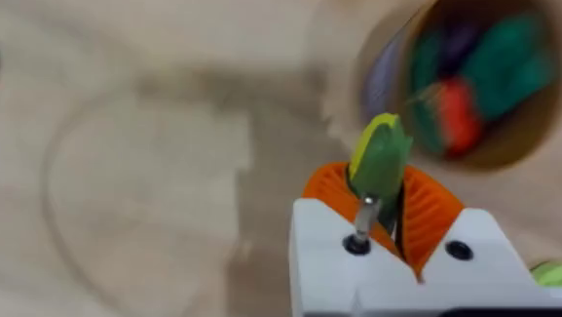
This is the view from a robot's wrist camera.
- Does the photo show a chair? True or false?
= False.
